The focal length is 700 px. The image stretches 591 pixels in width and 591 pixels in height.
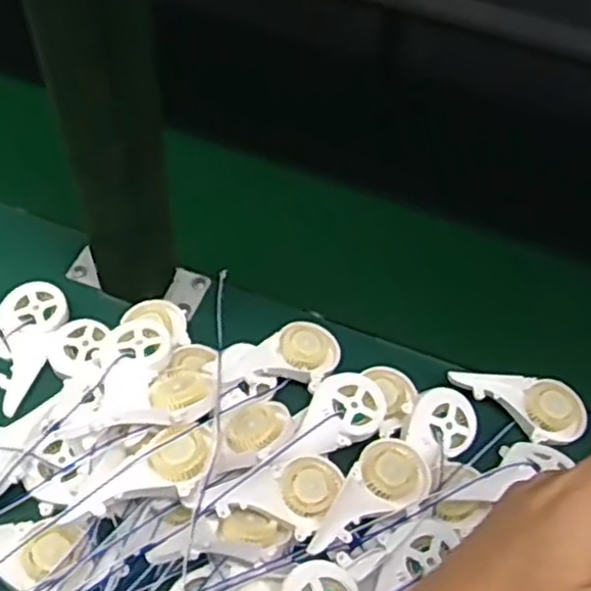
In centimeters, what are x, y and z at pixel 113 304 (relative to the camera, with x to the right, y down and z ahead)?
(-13.0, 0.7, 49.8)

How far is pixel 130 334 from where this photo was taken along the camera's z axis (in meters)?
0.456

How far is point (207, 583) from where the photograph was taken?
38.0 centimetres

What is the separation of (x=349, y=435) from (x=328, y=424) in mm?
16

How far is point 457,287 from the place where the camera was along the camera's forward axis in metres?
0.711

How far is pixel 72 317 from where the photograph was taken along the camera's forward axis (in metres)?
0.486

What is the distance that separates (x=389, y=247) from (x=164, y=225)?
30.2 centimetres

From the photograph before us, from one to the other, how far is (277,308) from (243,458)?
129 mm

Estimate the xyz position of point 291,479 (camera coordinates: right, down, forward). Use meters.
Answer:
(-0.002, 0.108, 0.406)

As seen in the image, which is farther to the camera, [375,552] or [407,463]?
[407,463]

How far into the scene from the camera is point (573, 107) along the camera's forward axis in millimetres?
792

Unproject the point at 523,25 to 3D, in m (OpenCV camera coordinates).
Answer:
(0.248, -0.295, 0.765)

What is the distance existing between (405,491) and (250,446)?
0.317 feet

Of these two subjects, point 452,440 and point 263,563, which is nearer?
point 263,563

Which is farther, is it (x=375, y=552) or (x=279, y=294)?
(x=279, y=294)

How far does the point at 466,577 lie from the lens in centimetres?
23.1

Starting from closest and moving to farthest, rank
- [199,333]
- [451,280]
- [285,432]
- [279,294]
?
[285,432], [199,333], [451,280], [279,294]

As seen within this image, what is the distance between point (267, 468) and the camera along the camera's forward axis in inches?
15.88

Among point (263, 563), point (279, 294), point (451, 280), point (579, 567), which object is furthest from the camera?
point (279, 294)

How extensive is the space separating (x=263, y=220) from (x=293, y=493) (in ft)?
1.297

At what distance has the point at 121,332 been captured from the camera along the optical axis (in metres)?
0.459

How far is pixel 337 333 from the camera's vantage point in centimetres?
49.1

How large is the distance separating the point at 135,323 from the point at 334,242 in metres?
0.322
